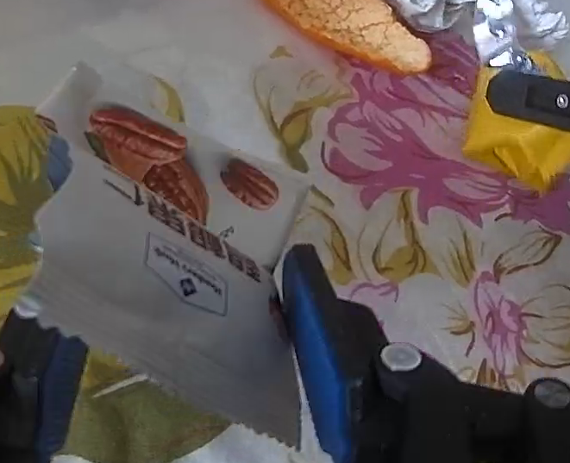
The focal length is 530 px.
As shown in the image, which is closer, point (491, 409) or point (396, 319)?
point (491, 409)

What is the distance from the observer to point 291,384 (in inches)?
4.23

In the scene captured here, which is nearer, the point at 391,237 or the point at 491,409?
the point at 491,409

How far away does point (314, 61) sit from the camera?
229 mm

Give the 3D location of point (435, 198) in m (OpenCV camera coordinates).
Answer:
(0.064, -0.012, 0.220)

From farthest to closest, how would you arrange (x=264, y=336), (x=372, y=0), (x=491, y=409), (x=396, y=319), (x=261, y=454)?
(x=372, y=0) → (x=396, y=319) → (x=261, y=454) → (x=264, y=336) → (x=491, y=409)

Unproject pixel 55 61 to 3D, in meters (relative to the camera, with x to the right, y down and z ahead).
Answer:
(-0.085, -0.062, 0.177)

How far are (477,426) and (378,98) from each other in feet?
0.587

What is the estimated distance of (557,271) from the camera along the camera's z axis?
229mm

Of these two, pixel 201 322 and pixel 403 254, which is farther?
pixel 403 254

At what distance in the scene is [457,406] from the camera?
75mm

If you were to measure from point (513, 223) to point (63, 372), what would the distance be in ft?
0.680

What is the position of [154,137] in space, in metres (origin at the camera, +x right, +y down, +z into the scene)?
(-0.035, -0.025, 0.137)

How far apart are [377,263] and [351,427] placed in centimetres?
12.2

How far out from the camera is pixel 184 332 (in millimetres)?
90

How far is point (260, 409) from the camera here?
9.9 centimetres

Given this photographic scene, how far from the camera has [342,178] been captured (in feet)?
0.676

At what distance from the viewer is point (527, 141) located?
8.30 inches

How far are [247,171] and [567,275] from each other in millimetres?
177

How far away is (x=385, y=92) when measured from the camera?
23.6 cm

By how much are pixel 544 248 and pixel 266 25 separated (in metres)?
0.168

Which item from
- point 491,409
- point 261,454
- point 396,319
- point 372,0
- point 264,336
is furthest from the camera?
point 372,0
